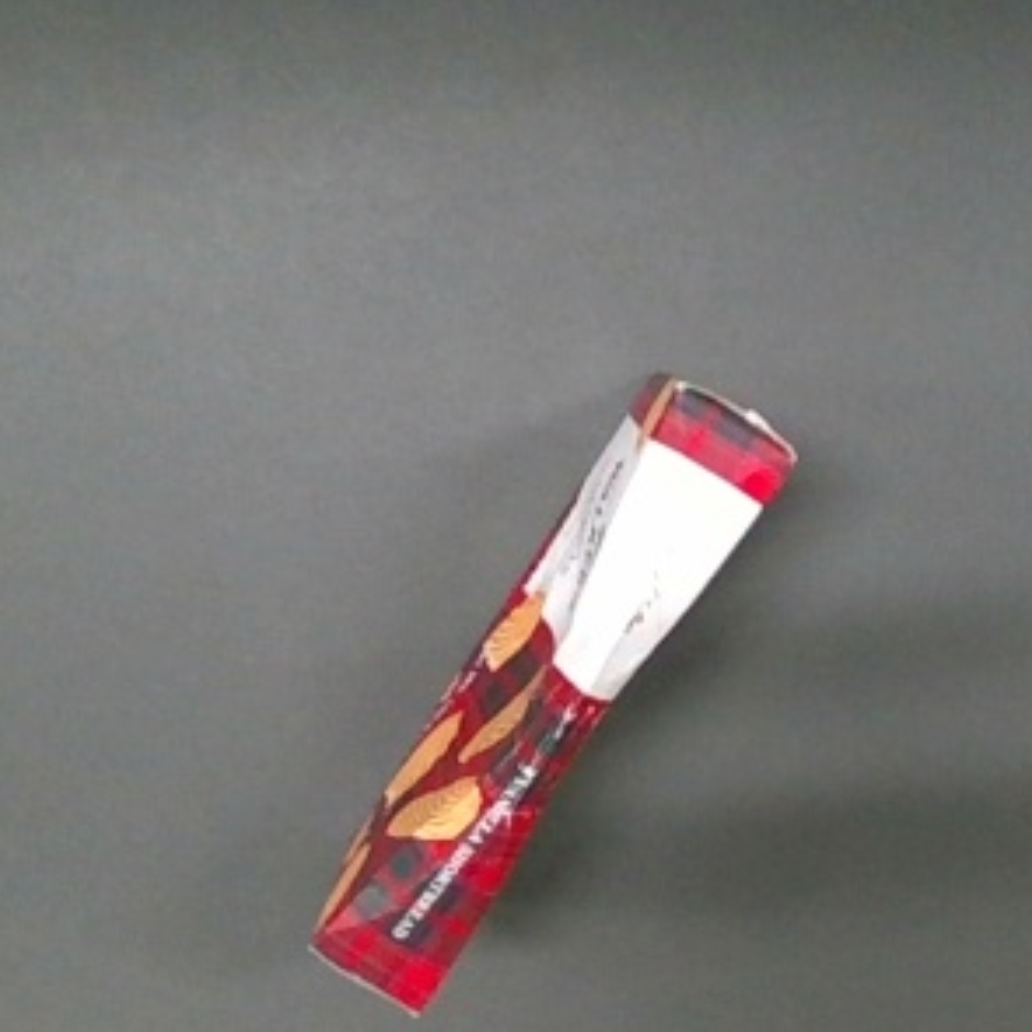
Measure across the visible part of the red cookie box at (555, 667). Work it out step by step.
True span ≈ 21.3 cm
Edges: (346, 975), (736, 403)
Span in the image = √((736 − 346)² + (975 − 403)²) = 692 px
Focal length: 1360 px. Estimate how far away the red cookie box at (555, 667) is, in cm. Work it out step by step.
Distance from the camera = focal length × true span ÷ span in the image = 1360 × 21.3 ÷ 692 = 41.9 cm
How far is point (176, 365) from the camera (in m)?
0.484
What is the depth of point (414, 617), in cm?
50.4
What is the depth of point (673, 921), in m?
0.528
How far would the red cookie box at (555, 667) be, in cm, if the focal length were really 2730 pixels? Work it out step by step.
Distance from the camera = focal length × true span ÷ span in the image = 2730 × 21.3 ÷ 692 = 84.0 cm
